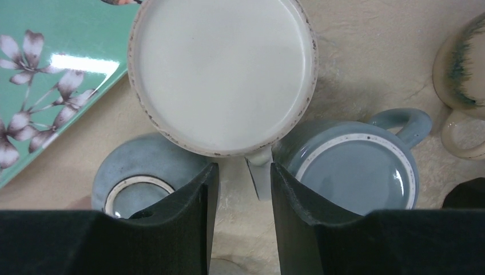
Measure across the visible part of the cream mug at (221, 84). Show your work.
True size: about 9.8 cm
Edge pixels: (131, 84), (315, 84)
Size in pixels = 315 - 131 = 184 px
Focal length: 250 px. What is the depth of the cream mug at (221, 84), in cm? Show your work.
Distance = focal length * true size / size in pixels = 250 * 9.8 / 184 = 13.3 cm
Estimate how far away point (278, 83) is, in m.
0.132
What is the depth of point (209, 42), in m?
0.127
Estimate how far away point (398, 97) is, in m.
0.248
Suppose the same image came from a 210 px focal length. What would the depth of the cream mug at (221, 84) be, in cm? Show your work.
Distance = focal length * true size / size in pixels = 210 * 9.8 / 184 = 11.2 cm
